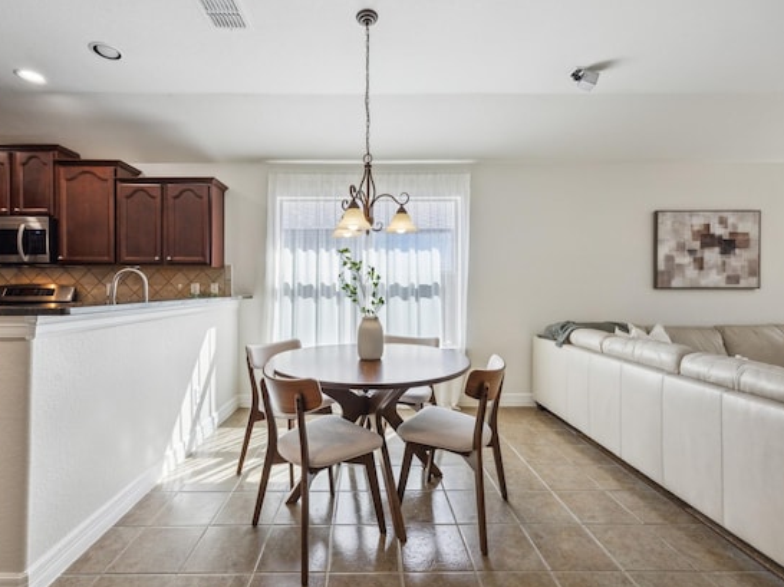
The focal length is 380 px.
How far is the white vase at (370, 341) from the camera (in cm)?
213.5
